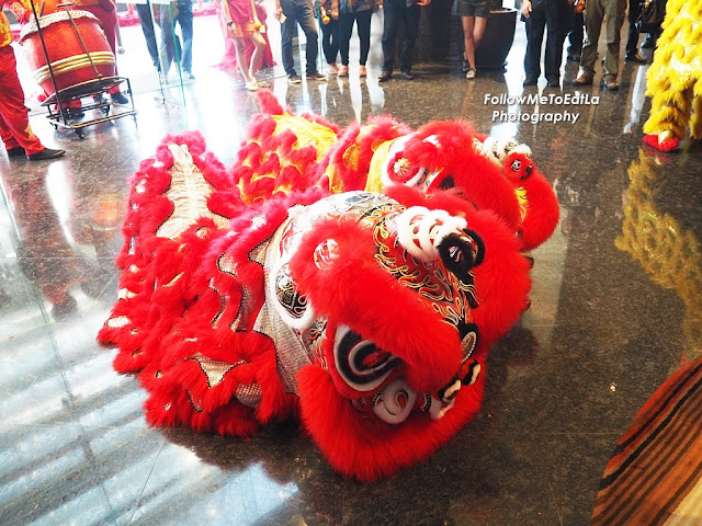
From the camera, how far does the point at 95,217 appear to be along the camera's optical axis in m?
3.16

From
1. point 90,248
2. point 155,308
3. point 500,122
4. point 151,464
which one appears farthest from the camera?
point 500,122

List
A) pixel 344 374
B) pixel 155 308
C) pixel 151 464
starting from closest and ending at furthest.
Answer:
1. pixel 344 374
2. pixel 151 464
3. pixel 155 308

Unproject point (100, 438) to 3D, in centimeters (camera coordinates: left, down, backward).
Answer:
(71, 50, -175)

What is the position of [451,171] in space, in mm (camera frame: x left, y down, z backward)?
(-310, -283, -1916)

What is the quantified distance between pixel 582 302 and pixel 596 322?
5.2 inches

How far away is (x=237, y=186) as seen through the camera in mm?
2520

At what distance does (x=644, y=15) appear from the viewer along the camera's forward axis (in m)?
5.47

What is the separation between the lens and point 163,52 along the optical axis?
5391 mm

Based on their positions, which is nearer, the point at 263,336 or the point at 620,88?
the point at 263,336

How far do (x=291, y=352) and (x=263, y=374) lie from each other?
0.12 m

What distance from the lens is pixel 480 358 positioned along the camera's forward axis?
5.23 feet

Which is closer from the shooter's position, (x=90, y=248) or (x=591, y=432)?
(x=591, y=432)

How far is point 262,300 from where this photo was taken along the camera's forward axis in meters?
1.74

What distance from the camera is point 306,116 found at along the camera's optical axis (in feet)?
8.86

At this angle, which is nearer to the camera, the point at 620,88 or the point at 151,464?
the point at 151,464

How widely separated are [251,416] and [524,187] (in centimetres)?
118

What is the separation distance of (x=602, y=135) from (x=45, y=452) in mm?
3738

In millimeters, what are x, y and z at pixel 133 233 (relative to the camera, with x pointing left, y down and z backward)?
(813, -109, -2312)

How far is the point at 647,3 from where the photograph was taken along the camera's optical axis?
5383mm

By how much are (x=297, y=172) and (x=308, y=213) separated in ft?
2.74

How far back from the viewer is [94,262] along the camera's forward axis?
2705mm

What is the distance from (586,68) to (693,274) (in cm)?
340
